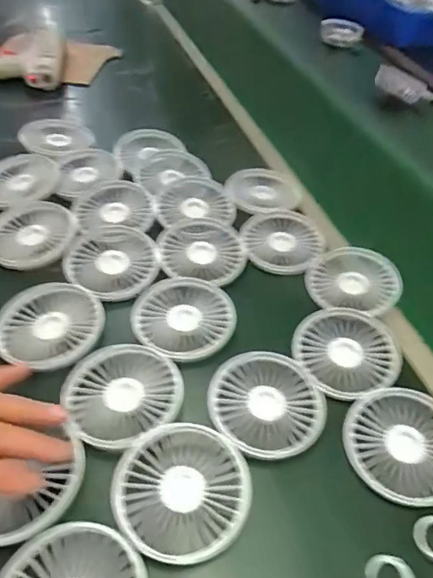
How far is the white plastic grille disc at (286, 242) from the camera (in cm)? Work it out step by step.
Opposite edges: (241, 239), (324, 239)
Physical span: about 9.1 cm
Span in the image = 324 - 241 = 83 px
Focal length: about 450 px
Distance from the camera = focal length * physical span / span in the image = 450 * 9.1 / 83 = 49.3 cm
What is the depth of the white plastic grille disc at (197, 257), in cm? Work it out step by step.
Opposite edges: (159, 253), (246, 253)
Physical span: about 9.1 cm
Span in the image = 246 - 159 = 87 px
Distance from the camera = focal length * physical span / span in the image = 450 * 9.1 / 87 = 47.1 cm
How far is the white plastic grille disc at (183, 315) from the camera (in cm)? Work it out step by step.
Opposite edges: (130, 318), (237, 318)
Physical span: about 9.9 cm
Span in the image = 237 - 130 = 107 px
Distance from the camera = focal length * physical span / span in the image = 450 * 9.9 / 107 = 41.6 cm
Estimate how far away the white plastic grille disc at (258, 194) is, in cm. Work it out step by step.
Opposite edges: (228, 194), (297, 186)
Physical span: about 8.4 cm
Span in the image = sqrt((297 - 228)^2 + (194 - 186)^2) = 69 px
Distance from the camera = focal length * physical span / span in the image = 450 * 8.4 / 69 = 54.8 cm
